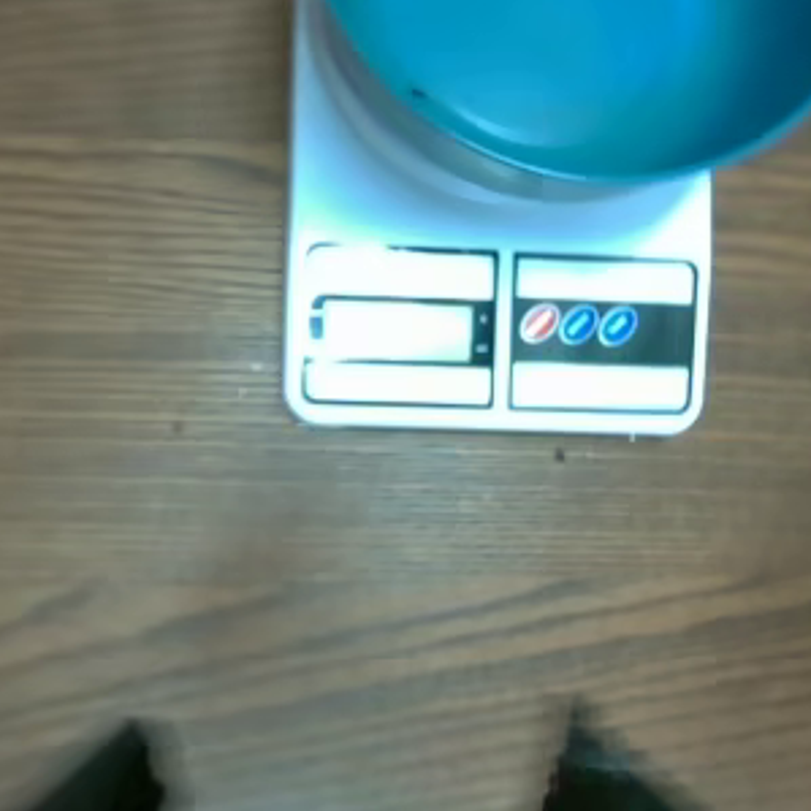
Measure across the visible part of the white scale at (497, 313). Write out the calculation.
Actual span: about 15.2 cm
Opposite edges: (291, 197), (711, 211)
Span in pixels = sqrt((711 - 291)^2 + (211 - 197)^2) = 420 px
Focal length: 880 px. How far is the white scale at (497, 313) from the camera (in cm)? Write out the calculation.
Distance = focal length * actual span / span in pixels = 880 * 15.2 / 420 = 31.8 cm
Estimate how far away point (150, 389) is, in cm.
32.0
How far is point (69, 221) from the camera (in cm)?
32.0
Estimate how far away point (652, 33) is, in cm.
29.9
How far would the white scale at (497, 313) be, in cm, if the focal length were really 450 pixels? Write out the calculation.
Distance = focal length * actual span / span in pixels = 450 * 15.2 / 420 = 16.3 cm
